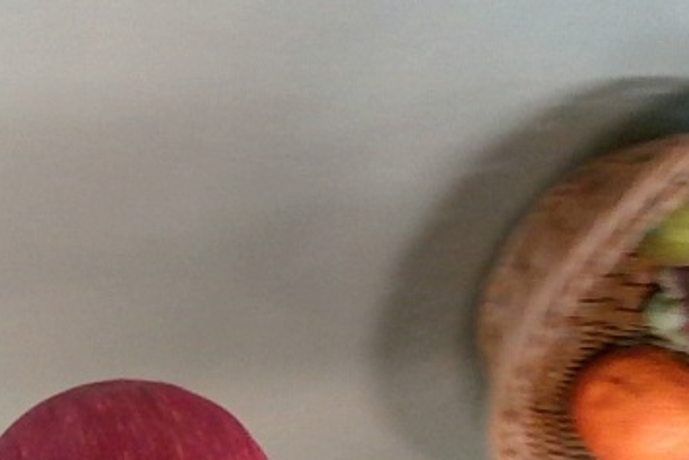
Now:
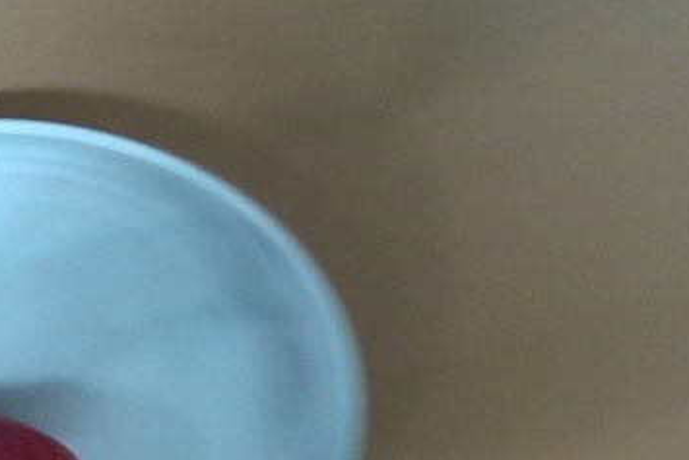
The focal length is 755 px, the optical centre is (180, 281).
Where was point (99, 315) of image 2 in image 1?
out of view
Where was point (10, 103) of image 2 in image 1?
out of view
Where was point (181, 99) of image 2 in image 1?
out of view
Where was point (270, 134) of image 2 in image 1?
out of view
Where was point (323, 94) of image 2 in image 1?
out of view
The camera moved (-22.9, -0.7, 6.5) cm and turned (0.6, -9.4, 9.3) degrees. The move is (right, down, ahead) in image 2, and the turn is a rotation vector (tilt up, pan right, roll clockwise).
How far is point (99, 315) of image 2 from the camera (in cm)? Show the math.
Same point in image 1: out of view, so can't triangulate
Depth: about 21.3 cm
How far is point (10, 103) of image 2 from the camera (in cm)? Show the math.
Same point in image 1: out of view, so can't triangulate
Depth: about 19.0 cm
